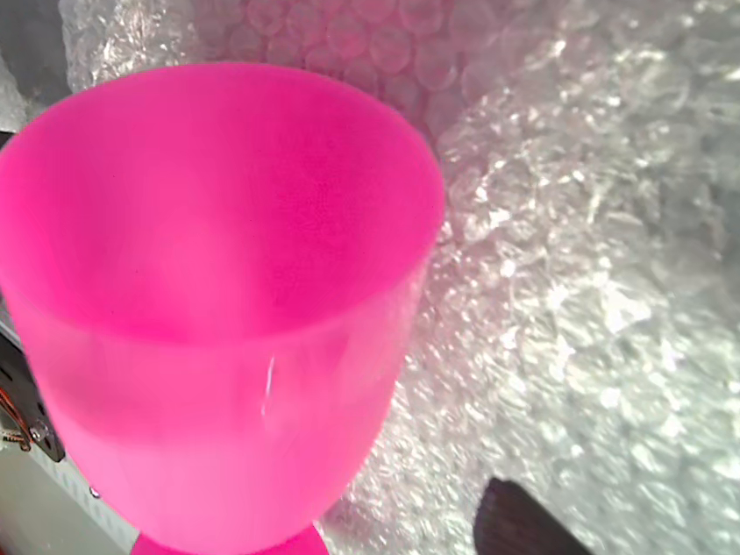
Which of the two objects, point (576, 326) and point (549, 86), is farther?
point (576, 326)

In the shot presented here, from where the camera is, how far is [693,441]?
14.5 cm

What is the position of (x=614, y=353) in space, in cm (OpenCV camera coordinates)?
(4.8, 1.3, 14.2)

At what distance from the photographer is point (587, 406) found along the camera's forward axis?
15.3 cm

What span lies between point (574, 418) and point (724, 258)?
0.162 feet

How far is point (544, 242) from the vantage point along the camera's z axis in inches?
5.28

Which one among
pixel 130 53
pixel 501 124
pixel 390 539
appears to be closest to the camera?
pixel 501 124

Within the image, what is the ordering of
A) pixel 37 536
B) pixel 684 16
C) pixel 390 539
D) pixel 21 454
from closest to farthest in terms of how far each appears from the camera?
pixel 684 16, pixel 390 539, pixel 21 454, pixel 37 536

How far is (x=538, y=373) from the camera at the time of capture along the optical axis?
0.153 metres

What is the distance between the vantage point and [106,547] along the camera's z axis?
1.320ft

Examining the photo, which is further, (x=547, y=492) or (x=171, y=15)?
(x=547, y=492)

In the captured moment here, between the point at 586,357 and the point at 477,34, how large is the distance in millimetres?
69

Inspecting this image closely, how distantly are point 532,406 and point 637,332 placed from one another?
33 mm

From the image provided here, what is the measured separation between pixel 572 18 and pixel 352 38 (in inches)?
1.65

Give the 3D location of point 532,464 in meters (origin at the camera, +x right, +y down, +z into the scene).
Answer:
(0.037, 0.042, 0.170)

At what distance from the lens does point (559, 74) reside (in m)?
0.115

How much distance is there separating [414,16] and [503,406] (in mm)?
92

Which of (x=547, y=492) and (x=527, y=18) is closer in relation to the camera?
(x=527, y=18)

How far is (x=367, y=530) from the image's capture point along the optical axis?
0.224m

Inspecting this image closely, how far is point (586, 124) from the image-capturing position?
0.386ft

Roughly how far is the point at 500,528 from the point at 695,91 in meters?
0.071

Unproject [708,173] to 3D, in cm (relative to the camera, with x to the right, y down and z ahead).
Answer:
(5.4, -1.7, 11.5)

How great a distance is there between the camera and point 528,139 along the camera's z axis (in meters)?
0.123
